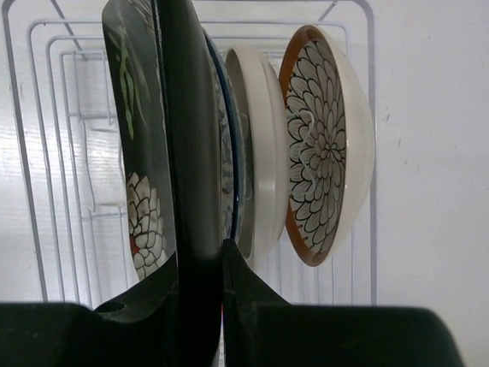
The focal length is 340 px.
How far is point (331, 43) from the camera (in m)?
0.219
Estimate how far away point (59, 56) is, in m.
0.354
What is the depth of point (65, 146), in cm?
36.5
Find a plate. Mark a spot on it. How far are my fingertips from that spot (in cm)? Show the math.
Where the fingertips would meet: pixel (209, 246), depth ≈ 14.9 cm
Plate: pixel (332, 139), depth ≈ 29.7 cm
Forward = object depth - fingertip depth = 29.7 - 14.9 = 14.8 cm
Right of the fingertips ≈ 10.3 cm
Down from the fingertips ≈ -7.6 cm
Total distance = sqrt(forward^2 + right^2 + down^2) = sqrt(14.8^2 + 10.3^2 + (-7.6)^2) = 19.6 cm
